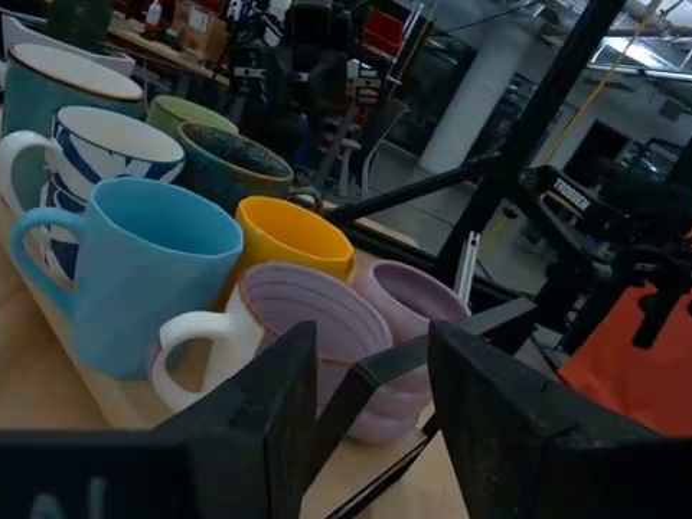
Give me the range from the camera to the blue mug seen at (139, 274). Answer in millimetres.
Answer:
232 mm
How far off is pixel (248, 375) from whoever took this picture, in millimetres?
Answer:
76 mm
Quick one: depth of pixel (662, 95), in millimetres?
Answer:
4505 mm
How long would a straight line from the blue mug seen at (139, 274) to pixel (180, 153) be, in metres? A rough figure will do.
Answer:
0.12 m
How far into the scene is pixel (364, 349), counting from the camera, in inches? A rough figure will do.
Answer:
10 in
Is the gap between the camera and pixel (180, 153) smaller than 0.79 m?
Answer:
Yes
